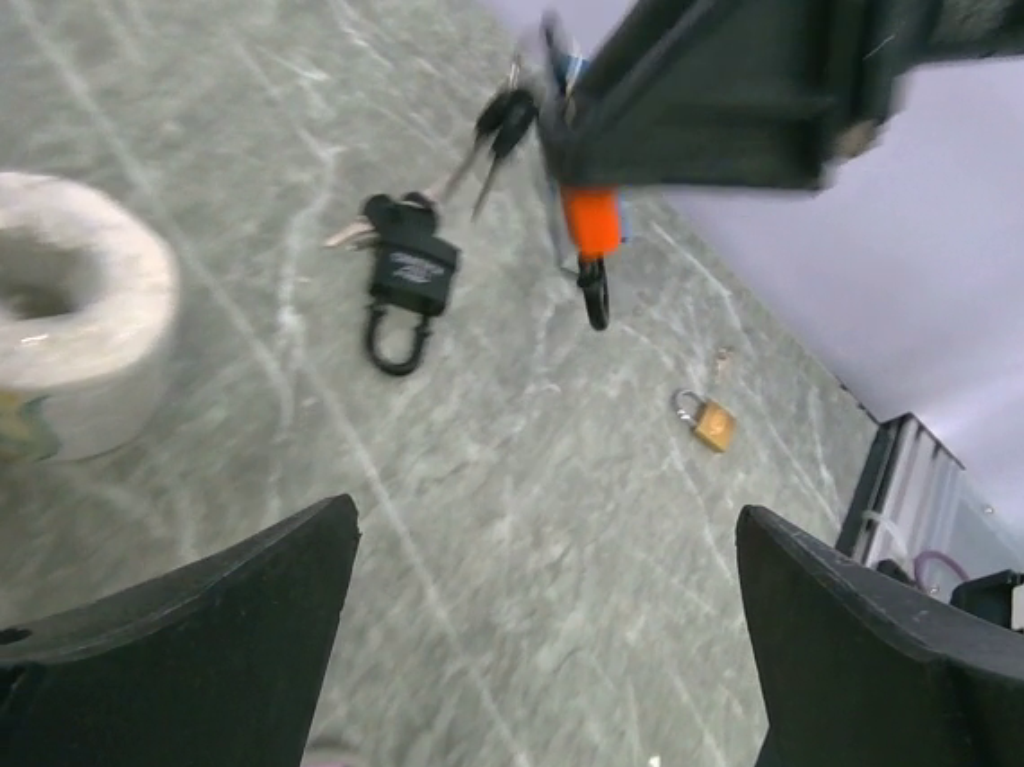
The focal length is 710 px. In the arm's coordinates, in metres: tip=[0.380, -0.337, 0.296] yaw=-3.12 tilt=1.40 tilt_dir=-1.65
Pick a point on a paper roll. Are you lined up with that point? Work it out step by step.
Paper roll: at (90, 282)
Where the gripper would land, going straight down: (298, 683)
Error right in the picture ≈ -0.129 m
Error up in the picture ≈ 0.135 m
Picture right, in the arm's axes = (cos(yaw), sin(yaw)) = (cos(-3.12), sin(-3.12)) = (-1.000, -0.022)
Picture up, in the arm's axes = (-sin(yaw), cos(yaw)) = (0.022, -1.000)
Move = error right * picture right + error up * picture up = -0.129 * (-1.000, -0.022) + 0.135 * (0.022, -1.000) = (0.132, -0.132) m
New position = tip + move = (0.380, -0.337) + (0.132, -0.132) = (0.512, -0.469) m
Length of the move = sqrt(0.132^2 + (-0.132)^2) = 0.187 m
Lined up (within 0.02 m)? 0.187 >= 0.02, so no
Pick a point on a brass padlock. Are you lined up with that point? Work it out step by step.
Brass padlock: at (712, 423)
Where the gripper would land, going straight down: (298, 683)
Error right in the picture ≈ 0.283 m
Error up in the picture ≈ 0.228 m
Picture right, in the arm's axes = (cos(yaw), sin(yaw)) = (cos(-3.12), sin(-3.12)) = (-1.000, -0.022)
Picture up, in the arm's axes = (-sin(yaw), cos(yaw)) = (0.022, -1.000)
Move = error right * picture right + error up * picture up = 0.283 * (-1.000, -0.022) + 0.228 * (0.022, -1.000) = (-0.278, -0.234) m
New position = tip + move = (0.380, -0.337) + (-0.278, -0.234) = (0.102, -0.571) m
Length of the move = sqrt((-0.278)^2 + (-0.234)^2) = 0.363 m
Lined up (within 0.02 m)? 0.363 >= 0.02, so no
